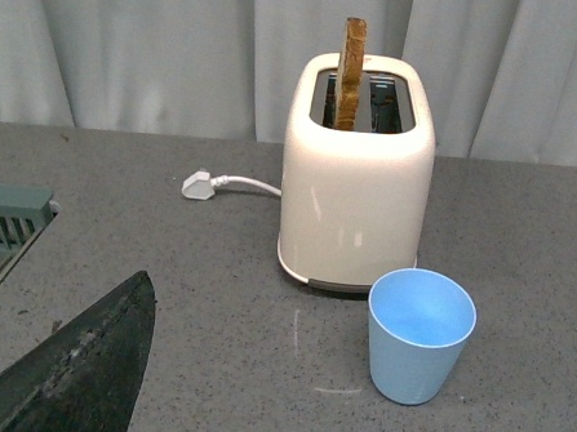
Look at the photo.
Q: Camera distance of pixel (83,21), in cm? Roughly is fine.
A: 69 cm
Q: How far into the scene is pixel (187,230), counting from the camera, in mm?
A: 575 mm
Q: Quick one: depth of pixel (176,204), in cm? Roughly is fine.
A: 62 cm
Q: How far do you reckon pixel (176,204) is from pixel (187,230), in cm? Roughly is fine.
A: 6 cm
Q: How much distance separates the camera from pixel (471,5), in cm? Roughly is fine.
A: 59 cm
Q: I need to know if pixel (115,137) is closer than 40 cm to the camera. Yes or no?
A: No
